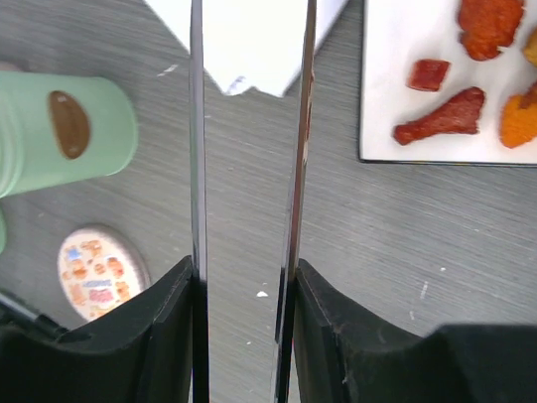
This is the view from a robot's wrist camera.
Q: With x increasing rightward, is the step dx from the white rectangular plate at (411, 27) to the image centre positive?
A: no
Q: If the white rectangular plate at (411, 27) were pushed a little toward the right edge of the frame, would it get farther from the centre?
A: yes
